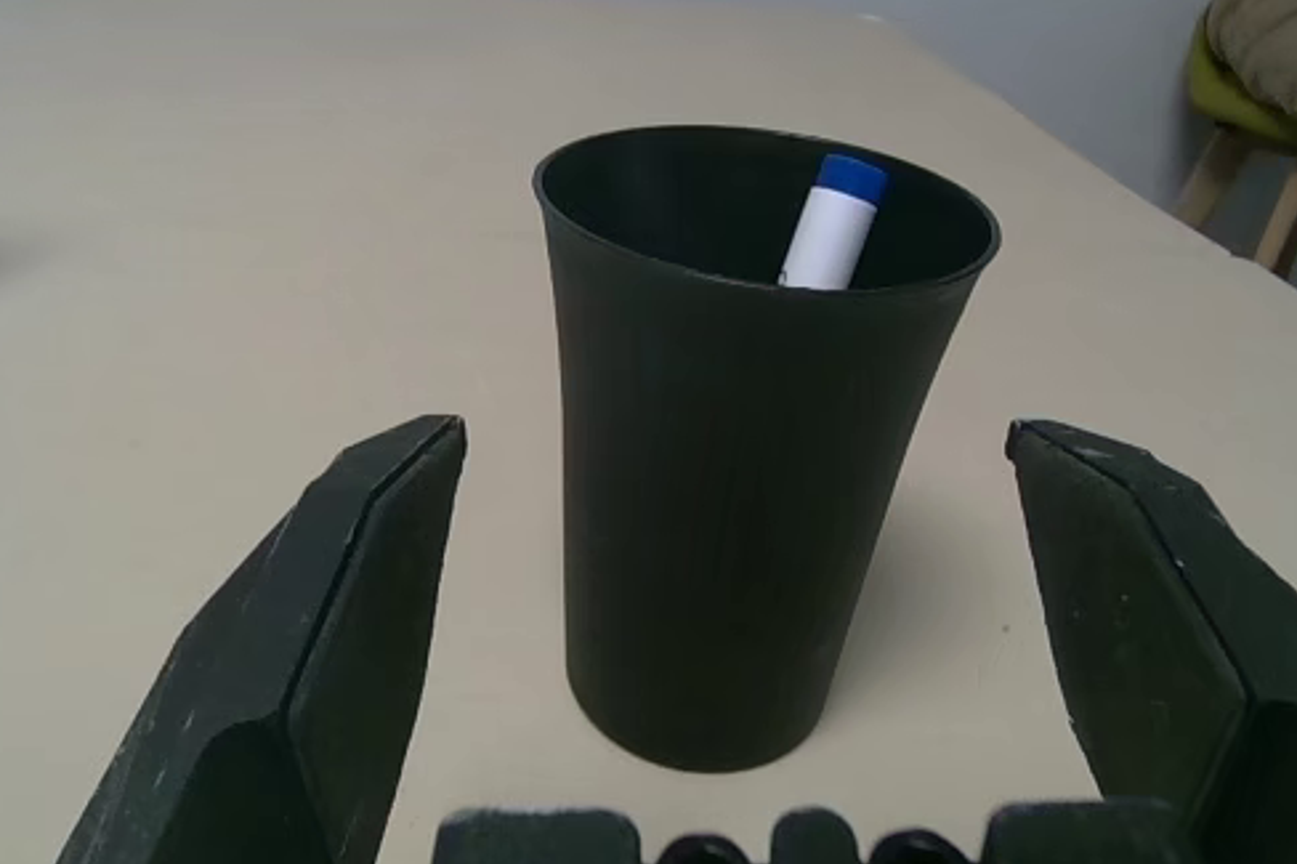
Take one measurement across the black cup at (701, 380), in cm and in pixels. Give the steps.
Actual size ≈ 12.9 cm
Edges: (579, 703), (794, 137)
Size in pixels = √((794 - 579)² + (703 - 137)²) = 605 px
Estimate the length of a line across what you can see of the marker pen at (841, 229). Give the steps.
Actual size ≈ 1.4 cm
Edges: (800, 215), (865, 238)
Size in pixels = √((865 - 800)² + (238 - 215)²) = 69 px
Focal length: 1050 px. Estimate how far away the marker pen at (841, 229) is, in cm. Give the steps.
Distance = focal length × actual size / size in pixels = 1050 × 1.4 / 69 = 21.3 cm
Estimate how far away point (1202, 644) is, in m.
0.08
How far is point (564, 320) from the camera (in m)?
0.18
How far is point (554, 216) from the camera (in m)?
0.17
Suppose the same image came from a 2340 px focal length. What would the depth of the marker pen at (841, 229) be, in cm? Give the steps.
Distance = focal length × actual size / size in pixels = 2340 × 1.4 / 69 = 47.5 cm
